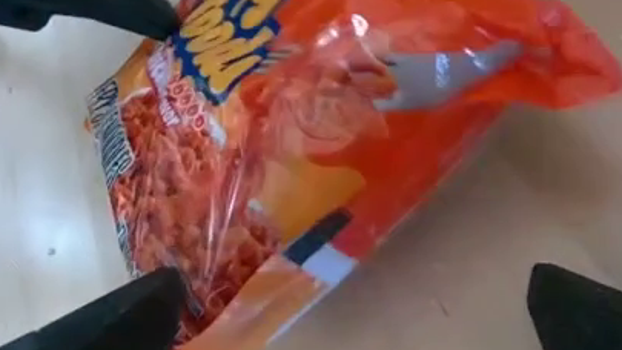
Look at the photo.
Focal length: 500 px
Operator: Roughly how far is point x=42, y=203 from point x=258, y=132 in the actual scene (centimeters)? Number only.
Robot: 16.7
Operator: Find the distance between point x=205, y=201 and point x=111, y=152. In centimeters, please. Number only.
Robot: 5.5
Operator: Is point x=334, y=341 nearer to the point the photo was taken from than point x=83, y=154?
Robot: yes
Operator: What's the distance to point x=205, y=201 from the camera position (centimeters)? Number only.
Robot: 12.6
